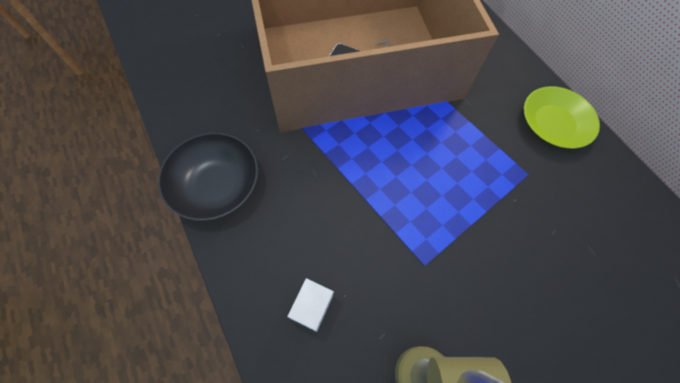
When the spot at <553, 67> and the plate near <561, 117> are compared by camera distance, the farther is the spot at <553, 67>.
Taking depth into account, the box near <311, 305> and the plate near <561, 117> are 25.2 inches apart.
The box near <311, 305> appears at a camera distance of 20.6 inches.
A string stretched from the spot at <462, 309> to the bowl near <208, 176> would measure 20.0 inches.
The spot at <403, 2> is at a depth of 33.0 inches.
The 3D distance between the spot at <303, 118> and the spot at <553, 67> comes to 29.2 inches.
